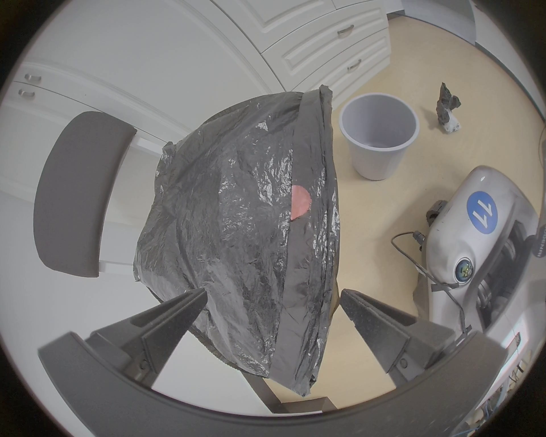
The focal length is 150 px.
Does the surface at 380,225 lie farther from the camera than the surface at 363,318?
yes
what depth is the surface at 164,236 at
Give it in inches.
10.1 inches
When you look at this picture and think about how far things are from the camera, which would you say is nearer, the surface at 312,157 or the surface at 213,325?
the surface at 312,157
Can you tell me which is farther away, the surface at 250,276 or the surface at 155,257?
the surface at 155,257
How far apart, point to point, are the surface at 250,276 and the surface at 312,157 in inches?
5.5 inches
